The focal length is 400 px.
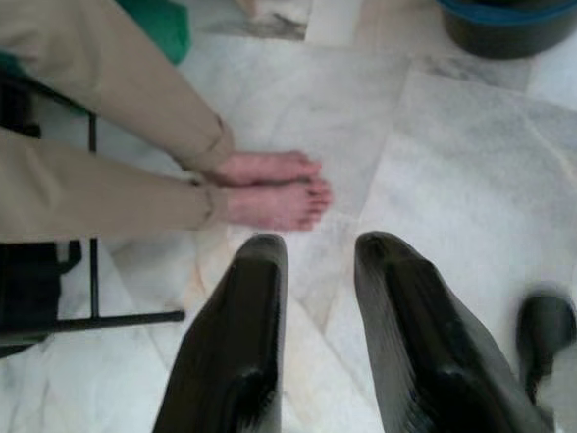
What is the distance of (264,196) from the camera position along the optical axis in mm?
758

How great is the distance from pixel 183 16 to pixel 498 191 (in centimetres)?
80.3

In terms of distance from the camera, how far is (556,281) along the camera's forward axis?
1.939ft

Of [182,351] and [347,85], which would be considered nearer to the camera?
[182,351]

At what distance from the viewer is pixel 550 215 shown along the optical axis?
60.8cm

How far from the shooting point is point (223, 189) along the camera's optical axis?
76.0 centimetres

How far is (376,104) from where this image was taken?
0.753 m

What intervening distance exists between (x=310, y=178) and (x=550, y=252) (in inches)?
16.23

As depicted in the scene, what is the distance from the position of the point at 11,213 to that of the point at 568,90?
79.8 centimetres

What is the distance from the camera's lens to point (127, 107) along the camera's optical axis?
0.534 meters

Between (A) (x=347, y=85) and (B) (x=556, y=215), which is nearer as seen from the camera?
(B) (x=556, y=215)

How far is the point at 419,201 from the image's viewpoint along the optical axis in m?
0.688

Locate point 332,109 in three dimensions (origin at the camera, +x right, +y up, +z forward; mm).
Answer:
(86, 210, 787)

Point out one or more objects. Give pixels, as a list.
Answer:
- bin [510,23]

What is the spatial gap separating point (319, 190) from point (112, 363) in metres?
0.667

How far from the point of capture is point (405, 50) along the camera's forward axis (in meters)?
0.749

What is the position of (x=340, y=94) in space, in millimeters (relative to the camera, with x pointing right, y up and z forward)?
(102, 240, 788)

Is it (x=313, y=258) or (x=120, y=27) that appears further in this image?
(x=313, y=258)
